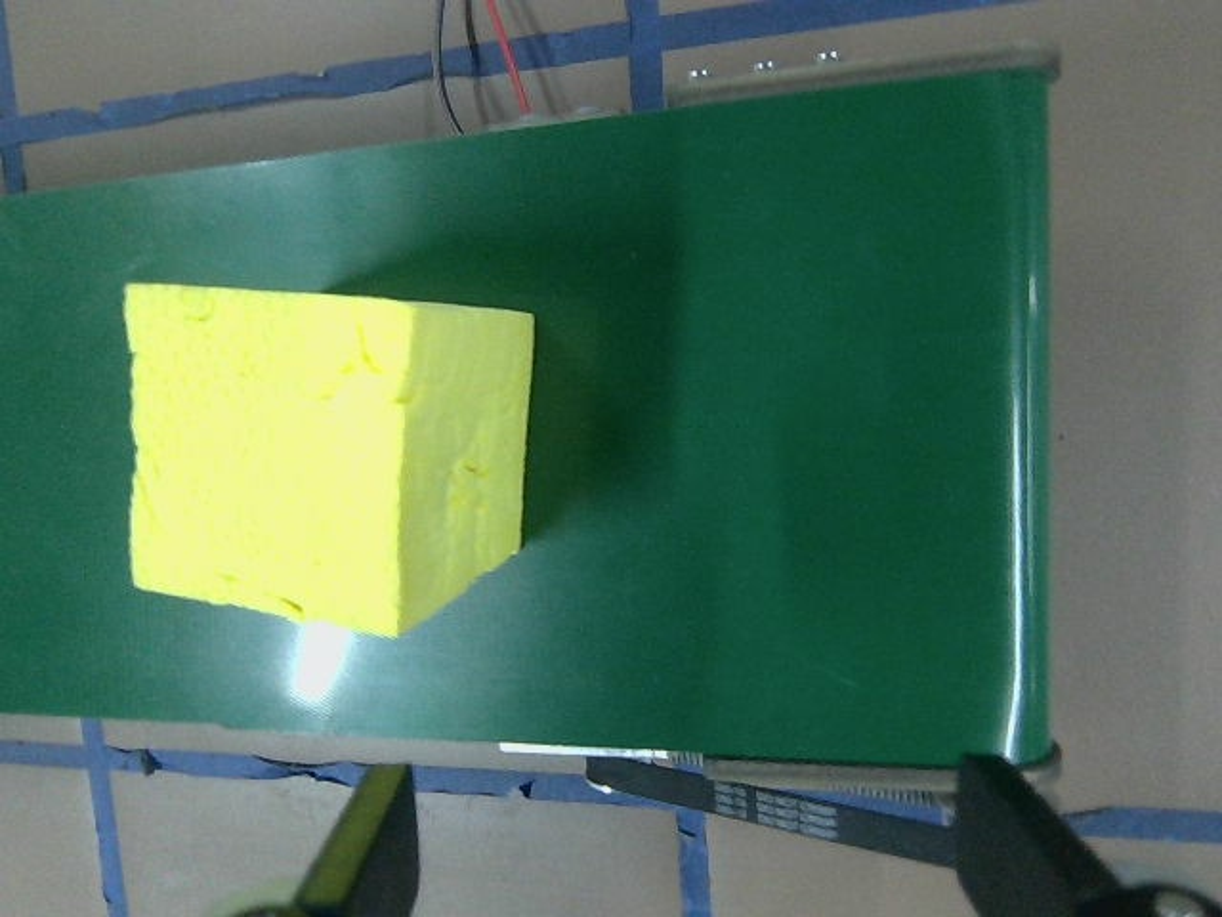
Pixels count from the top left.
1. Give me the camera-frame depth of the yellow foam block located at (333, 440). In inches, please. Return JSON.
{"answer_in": 6.2}
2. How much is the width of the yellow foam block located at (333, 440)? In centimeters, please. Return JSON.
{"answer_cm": 8.0}
